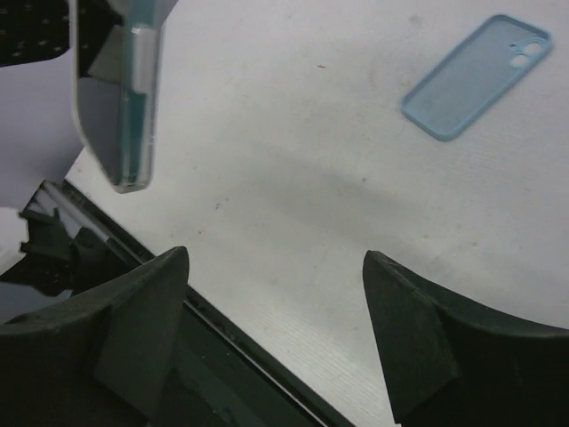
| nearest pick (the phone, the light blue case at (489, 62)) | the phone |
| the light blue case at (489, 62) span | 15.4 centimetres |
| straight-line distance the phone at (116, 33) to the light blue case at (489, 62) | 39.9 centimetres |
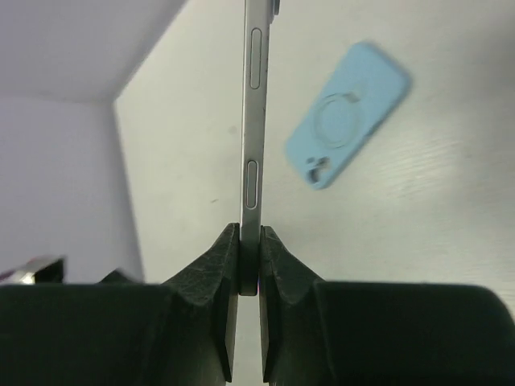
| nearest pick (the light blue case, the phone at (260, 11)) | the phone |
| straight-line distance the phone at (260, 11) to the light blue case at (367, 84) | 24.1 centimetres |
